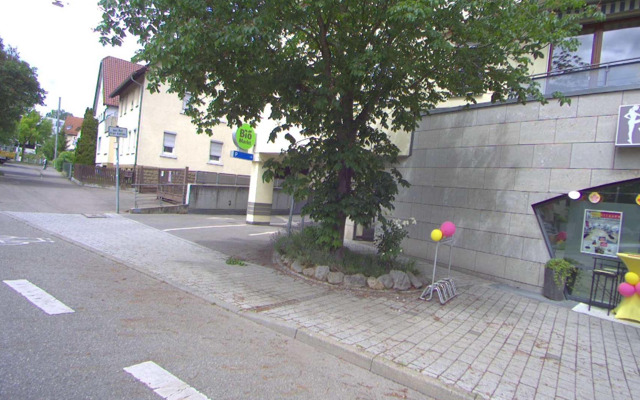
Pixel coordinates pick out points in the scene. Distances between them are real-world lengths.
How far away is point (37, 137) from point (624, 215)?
89.0m

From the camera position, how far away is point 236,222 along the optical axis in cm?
1577

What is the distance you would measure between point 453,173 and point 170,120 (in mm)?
21675

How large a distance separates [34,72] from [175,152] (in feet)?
27.8

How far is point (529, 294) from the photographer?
25.2 ft

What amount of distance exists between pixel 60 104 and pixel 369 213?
2765 inches

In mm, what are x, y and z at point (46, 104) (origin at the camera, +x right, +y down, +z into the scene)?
(-15958, -5351, 22004)

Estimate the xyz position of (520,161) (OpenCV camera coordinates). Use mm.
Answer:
(4660, -857, 8421)

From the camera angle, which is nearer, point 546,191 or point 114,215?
point 546,191

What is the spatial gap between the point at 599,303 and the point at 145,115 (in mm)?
25685

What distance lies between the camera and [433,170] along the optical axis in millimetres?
10342

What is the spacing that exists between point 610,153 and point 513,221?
2.28 meters

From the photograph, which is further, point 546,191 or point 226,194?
point 226,194

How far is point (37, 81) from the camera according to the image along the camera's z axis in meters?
20.7

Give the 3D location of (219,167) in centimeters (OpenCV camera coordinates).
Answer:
(-758, -238, 2809)

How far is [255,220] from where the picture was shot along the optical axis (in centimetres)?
1556

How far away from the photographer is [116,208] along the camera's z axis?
1447 centimetres

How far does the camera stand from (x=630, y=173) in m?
6.91

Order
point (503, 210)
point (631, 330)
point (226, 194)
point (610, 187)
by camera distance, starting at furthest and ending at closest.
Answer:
1. point (226, 194)
2. point (503, 210)
3. point (610, 187)
4. point (631, 330)

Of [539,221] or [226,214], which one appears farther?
[226,214]

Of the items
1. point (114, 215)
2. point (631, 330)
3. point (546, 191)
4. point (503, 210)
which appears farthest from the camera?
point (114, 215)

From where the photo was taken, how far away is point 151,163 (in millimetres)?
25272

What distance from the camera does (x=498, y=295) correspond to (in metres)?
7.34
